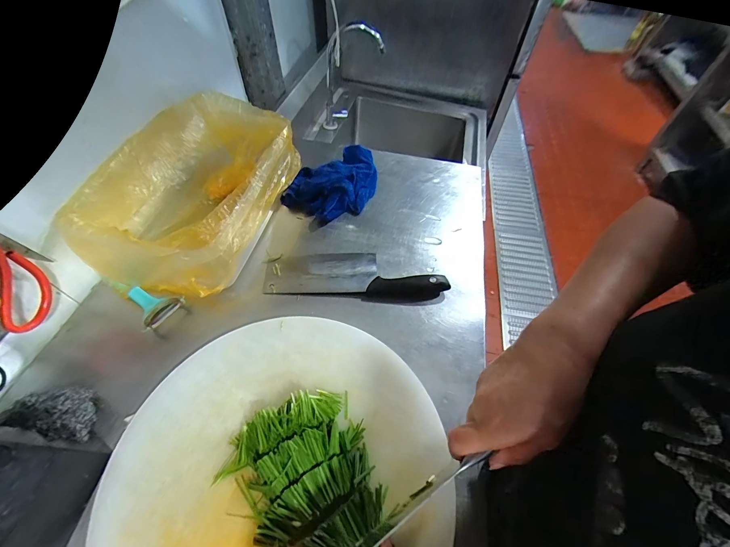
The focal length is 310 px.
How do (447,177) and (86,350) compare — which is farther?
(447,177)

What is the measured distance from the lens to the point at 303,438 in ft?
1.10

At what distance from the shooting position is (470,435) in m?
0.24

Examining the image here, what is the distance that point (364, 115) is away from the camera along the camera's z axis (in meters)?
1.17

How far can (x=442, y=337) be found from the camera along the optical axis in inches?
18.23

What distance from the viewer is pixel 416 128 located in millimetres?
1144

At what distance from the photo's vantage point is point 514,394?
23.4 cm

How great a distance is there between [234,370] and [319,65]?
2.687ft

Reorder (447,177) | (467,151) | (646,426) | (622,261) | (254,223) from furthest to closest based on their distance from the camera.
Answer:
(467,151)
(447,177)
(254,223)
(622,261)
(646,426)

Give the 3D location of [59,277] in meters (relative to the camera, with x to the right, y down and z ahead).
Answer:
(-0.435, 0.005, 0.446)

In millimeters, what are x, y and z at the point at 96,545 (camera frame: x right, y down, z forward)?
(-260, 264, 303)

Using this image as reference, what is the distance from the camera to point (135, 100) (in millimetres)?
548

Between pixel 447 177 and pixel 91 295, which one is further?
pixel 447 177

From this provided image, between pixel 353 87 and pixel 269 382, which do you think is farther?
pixel 353 87

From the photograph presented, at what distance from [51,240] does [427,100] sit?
3.775ft

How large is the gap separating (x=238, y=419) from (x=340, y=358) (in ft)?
0.46

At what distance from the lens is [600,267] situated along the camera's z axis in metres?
0.26

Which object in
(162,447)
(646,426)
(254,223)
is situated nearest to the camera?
(646,426)

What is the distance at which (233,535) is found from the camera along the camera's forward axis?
0.31 metres

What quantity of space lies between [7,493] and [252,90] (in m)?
0.86

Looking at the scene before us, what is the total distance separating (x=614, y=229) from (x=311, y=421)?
0.35m

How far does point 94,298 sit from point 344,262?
0.40 metres

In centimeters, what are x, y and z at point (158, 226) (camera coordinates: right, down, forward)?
(-35.7, -8.2, 54.3)
